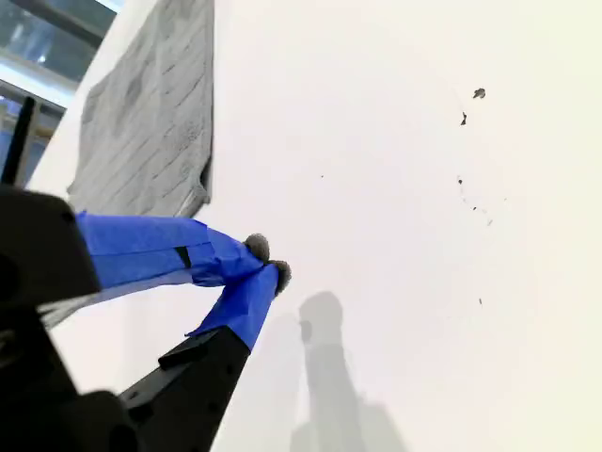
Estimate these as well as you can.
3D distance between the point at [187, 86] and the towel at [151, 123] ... 2.0 inches.
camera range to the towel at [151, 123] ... 12.9 inches.
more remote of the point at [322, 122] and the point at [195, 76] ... The point at [195, 76].
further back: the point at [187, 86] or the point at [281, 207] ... The point at [187, 86].
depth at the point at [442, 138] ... 5.1 inches.
